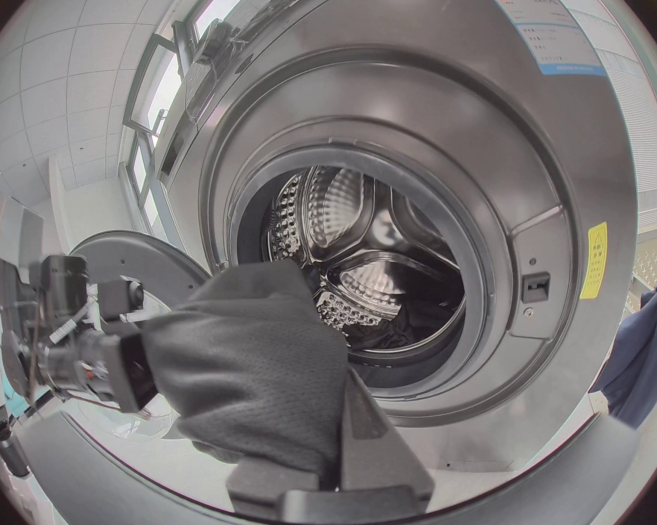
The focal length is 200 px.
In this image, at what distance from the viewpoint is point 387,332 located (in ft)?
1.09

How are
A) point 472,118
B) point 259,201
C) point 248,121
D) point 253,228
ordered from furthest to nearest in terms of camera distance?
point 253,228, point 259,201, point 248,121, point 472,118

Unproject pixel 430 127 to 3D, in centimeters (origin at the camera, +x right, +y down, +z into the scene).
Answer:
(6.5, -8.6, 10.0)

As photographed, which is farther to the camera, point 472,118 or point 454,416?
point 454,416

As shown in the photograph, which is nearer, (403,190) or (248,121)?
(403,190)

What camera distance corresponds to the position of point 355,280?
544mm

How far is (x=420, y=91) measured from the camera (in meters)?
0.09

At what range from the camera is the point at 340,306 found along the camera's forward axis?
0.55 metres

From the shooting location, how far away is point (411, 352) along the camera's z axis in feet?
0.84

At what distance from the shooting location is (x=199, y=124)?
0.18m

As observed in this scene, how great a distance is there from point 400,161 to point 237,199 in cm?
18.1

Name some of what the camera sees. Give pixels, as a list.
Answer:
- white panelled ceiling (61, 85)

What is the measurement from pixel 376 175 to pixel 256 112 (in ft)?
0.44

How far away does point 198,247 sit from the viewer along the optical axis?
0.32m

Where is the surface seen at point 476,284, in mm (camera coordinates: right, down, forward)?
(108, 16, 122)

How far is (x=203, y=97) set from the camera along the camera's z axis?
159mm

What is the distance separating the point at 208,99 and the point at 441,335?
408 mm

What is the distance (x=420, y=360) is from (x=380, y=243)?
0.28 meters
